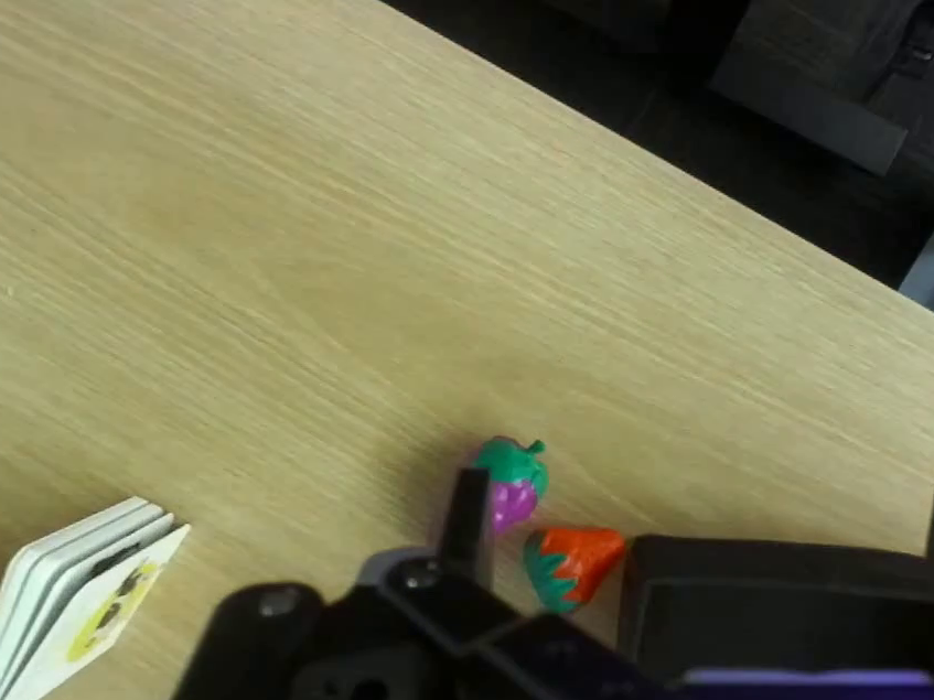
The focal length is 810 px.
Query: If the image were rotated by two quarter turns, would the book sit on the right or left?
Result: right
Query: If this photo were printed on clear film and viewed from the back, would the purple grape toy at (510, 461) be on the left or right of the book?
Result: left
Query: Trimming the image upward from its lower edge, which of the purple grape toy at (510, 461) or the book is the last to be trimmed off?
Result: the purple grape toy
